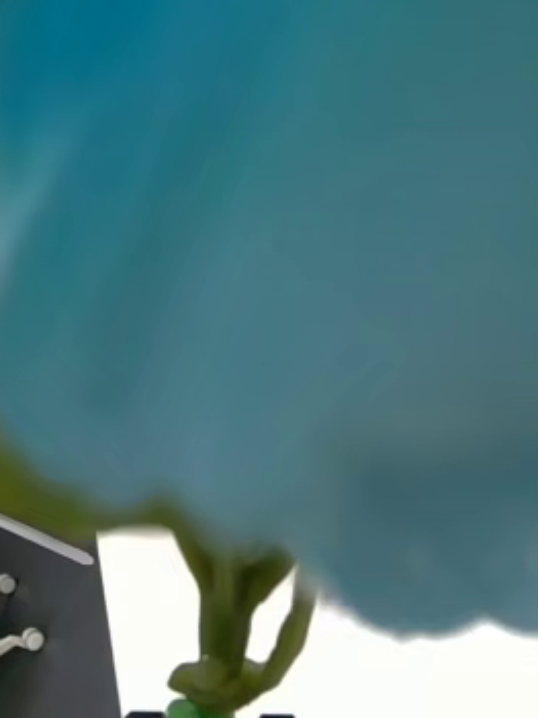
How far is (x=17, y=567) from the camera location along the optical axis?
2.711 metres

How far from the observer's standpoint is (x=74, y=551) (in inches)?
94.27

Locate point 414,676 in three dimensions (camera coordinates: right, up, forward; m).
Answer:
(0.082, -0.181, 0.467)

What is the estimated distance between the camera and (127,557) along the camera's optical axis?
0.774m

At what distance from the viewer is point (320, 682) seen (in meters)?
0.519

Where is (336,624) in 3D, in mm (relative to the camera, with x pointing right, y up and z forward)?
(44, -175, 535)

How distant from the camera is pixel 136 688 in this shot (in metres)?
0.661

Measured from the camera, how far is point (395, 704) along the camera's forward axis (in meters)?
0.469

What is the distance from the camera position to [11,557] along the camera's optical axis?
2.793 m

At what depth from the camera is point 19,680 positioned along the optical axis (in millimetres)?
2329

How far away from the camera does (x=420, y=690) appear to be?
462mm
